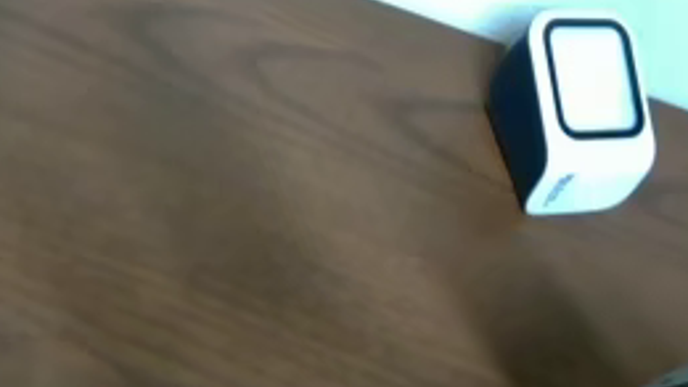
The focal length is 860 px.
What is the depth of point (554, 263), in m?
0.59
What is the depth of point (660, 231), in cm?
62.8
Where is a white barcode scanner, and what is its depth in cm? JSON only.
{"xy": [570, 110], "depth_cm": 56.4}
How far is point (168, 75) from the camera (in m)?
0.58
